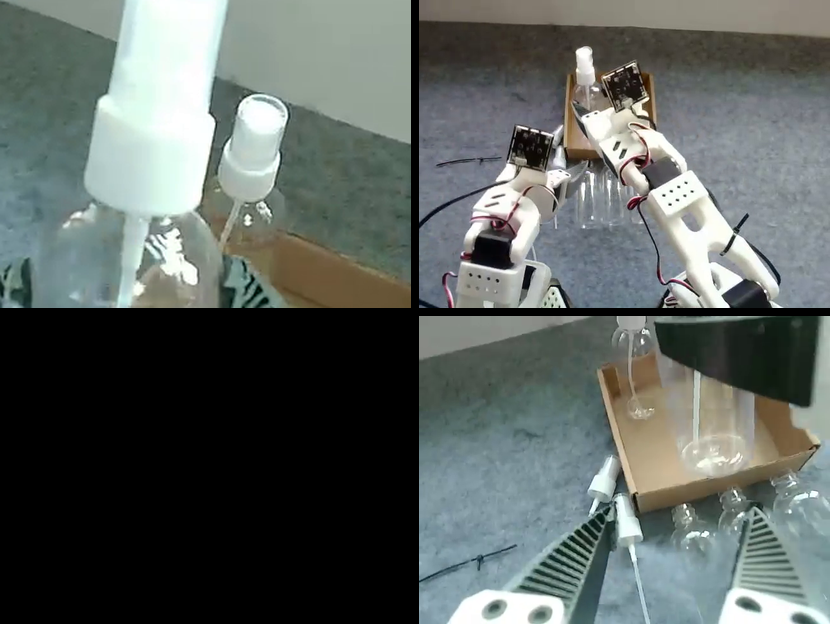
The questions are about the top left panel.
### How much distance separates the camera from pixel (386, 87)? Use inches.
16.0 inches

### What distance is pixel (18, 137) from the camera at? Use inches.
15.8 inches

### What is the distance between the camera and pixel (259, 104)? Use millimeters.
207 millimeters

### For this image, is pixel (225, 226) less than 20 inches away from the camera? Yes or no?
Yes

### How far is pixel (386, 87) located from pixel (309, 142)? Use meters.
0.062 meters

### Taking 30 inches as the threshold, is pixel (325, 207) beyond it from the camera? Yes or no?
No

